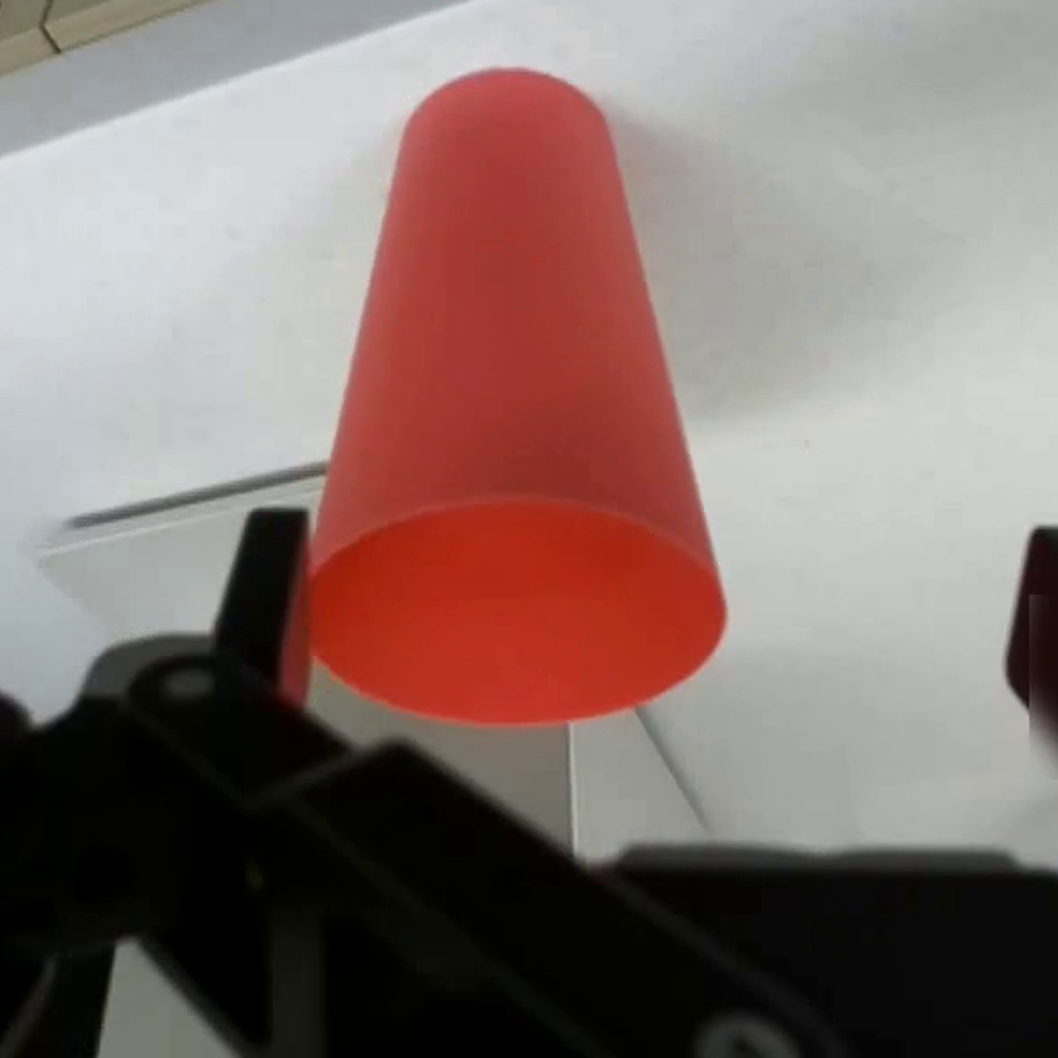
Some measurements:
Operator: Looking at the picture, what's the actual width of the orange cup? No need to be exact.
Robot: 0.07 meters.
